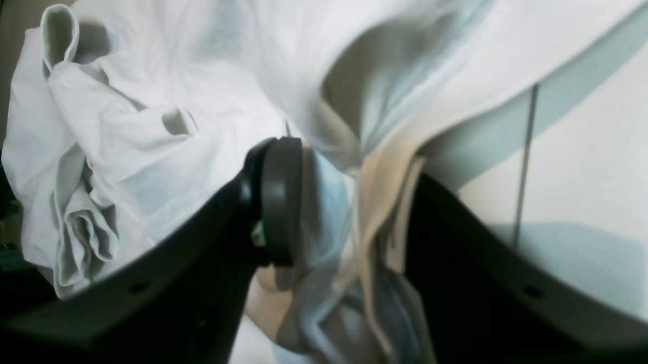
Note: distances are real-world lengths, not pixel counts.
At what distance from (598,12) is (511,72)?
0.087 ft

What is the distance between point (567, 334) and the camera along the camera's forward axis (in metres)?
0.04

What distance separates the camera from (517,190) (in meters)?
0.09

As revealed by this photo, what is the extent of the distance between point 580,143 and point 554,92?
1.6cm

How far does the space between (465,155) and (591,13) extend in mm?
49

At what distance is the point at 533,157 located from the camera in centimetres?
8.7

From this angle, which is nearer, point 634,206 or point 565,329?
point 565,329

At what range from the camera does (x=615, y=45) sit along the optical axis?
76 millimetres

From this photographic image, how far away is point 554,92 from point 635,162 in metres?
0.03

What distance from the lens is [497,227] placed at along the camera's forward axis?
3.65 inches

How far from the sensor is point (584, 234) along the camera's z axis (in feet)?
0.27

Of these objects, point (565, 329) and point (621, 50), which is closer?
point (565, 329)

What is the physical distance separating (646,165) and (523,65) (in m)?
0.04

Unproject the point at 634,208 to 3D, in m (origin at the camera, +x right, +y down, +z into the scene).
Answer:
(0.082, 0.007, 0.075)

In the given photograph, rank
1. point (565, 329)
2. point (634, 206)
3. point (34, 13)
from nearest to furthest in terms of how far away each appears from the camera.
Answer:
1. point (565, 329)
2. point (634, 206)
3. point (34, 13)

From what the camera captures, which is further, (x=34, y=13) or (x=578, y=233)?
(x=34, y=13)

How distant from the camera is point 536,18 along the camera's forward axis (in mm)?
80

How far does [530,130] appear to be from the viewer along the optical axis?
8.7 cm

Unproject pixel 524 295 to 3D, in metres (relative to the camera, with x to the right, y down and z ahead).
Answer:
(0.036, 0.021, 0.052)

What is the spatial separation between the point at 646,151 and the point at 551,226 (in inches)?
1.14

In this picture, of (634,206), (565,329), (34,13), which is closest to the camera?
(565,329)

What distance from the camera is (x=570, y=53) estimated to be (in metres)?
0.08

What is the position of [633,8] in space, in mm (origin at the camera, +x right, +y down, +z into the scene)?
(80, -45, 73)
